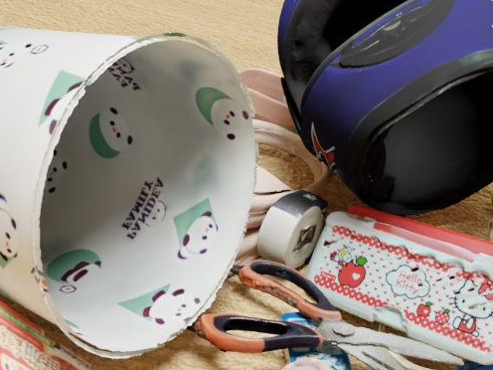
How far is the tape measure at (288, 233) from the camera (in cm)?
81.3
